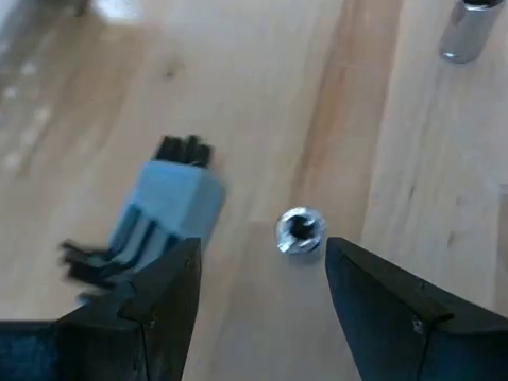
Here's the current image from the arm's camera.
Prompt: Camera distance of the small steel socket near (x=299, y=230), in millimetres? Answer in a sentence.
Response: In this image, the depth of the small steel socket near (x=299, y=230) is roughly 119mm.

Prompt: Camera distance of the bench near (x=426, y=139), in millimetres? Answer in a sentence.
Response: In this image, the depth of the bench near (x=426, y=139) is roughly 139mm.

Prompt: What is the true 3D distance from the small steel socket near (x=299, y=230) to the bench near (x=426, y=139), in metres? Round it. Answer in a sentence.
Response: As the crow flies, the small steel socket near (x=299, y=230) to the bench near (x=426, y=139) is 0.07m.

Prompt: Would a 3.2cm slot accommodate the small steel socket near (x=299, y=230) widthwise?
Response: yes

